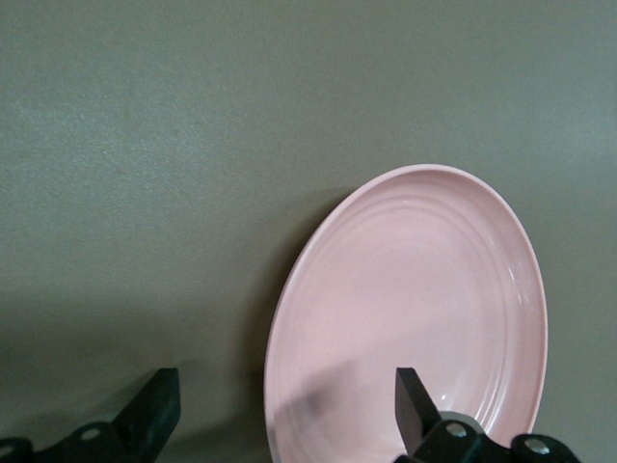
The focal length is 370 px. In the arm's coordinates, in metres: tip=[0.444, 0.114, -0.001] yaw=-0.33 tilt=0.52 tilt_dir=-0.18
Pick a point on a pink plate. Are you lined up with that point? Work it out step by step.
Pink plate: at (415, 309)
Going straight down, the gripper lands at: (288, 377)
Error right in the image ~ 0.085 m
Error up in the image ~ 0.018 m
Image right, in the arm's axes = (cos(yaw), sin(yaw)) = (cos(-0.33), sin(-0.33)) = (0.946, -0.324)
Image up, in the arm's axes = (-sin(yaw), cos(yaw)) = (0.324, 0.946)
Move = error right * image right + error up * image up = 0.085 * (0.946, -0.324) + 0.018 * (0.324, 0.946) = (0.086, -0.011) m
Goal = tip + move = (0.444, 0.114) + (0.086, -0.011) = (0.530, 0.103) m
Length of the move = sqrt(0.086**2 + (-0.011)**2) = 0.087 m
Lined up (within 0.02 m)? 0.087 >= 0.02, so no
